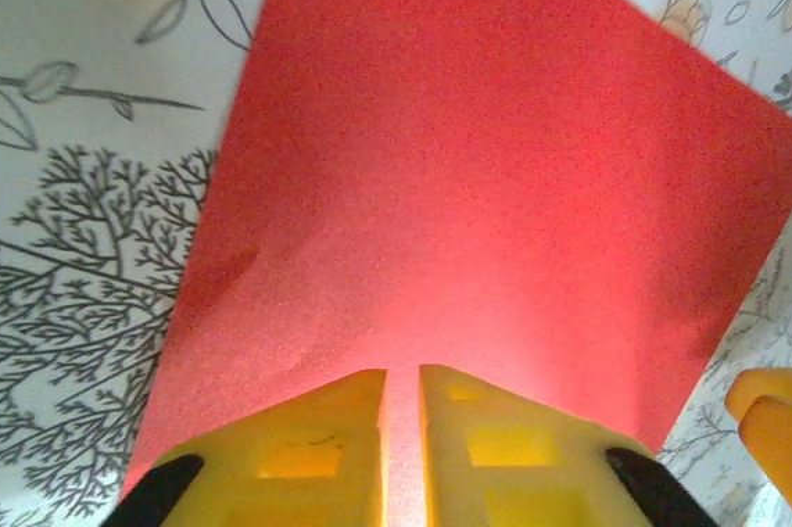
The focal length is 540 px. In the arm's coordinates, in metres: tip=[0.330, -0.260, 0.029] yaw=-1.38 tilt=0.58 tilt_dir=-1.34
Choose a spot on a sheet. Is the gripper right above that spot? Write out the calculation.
Sheet: pixel (487, 168)
Going straight down, the gripper lands at: (369, 354)
Offset right in the image ≈ 0.025 m
Offset up in the image ≈ 0.033 m
Image right, in the arm's axes = (cos(yaw), sin(yaw)) = (cos(-1.38), sin(-1.38)) = (0.190, -0.982)
Image up, in the arm's axes = (-sin(yaw), cos(yaw)) = (0.982, 0.190)
Move = offset right × image right + offset up × image up = 0.025 × (0.190, -0.982) + 0.033 × (0.982, 0.190) = (0.037, -0.018) m
Goal = tip + move = (0.330, -0.260) + (0.037, -0.018) = (0.367, -0.278) m
Distance to move = √(0.037² + (-0.018)²) = 0.041 m
Lined up (within 0.02 m)? 0.041 ≥ 0.02, so no
